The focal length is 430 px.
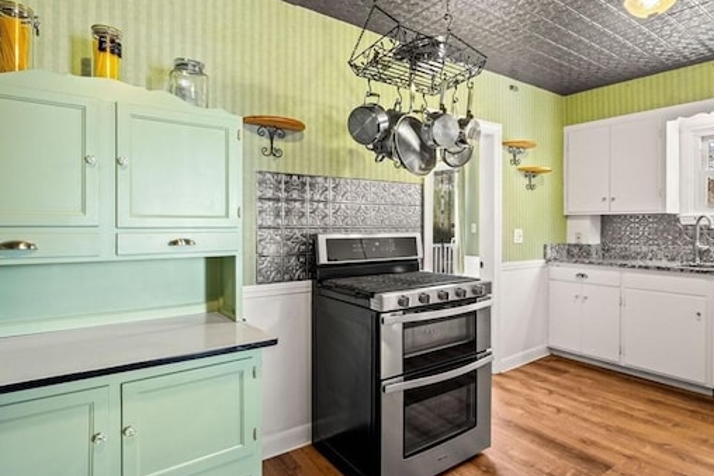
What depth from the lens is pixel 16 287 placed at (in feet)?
5.83

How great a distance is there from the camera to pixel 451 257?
17.3ft

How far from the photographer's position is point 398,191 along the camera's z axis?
2955 mm

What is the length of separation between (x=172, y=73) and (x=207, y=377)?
1.39 m

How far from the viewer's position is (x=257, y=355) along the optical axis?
1.76 meters

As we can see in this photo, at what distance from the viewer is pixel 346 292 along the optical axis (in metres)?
2.20

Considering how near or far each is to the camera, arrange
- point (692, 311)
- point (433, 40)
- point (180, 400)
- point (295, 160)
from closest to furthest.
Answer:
point (180, 400) < point (433, 40) < point (295, 160) < point (692, 311)

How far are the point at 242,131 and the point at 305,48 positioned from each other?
76 cm

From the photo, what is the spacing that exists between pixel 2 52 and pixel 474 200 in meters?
3.60

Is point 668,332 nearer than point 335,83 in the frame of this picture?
No

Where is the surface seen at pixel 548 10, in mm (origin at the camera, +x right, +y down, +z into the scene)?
(1150, -1365, 2504)

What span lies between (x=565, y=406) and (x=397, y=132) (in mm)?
2232

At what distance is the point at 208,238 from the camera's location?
6.37ft

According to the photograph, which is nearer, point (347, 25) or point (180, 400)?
point (180, 400)

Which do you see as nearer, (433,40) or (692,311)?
(433,40)

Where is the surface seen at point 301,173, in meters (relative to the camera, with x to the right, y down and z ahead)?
(-0.32, -0.38, 2.52)

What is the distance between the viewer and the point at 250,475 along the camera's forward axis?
5.84ft

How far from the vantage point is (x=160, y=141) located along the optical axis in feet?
5.94

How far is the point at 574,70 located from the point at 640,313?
2.07m

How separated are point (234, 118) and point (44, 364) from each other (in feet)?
3.91

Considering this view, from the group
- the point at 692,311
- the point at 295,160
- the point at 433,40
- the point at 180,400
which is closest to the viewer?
the point at 180,400

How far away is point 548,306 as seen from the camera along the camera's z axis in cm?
405

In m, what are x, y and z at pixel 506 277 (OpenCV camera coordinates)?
(1.31, 0.34, 3.71)
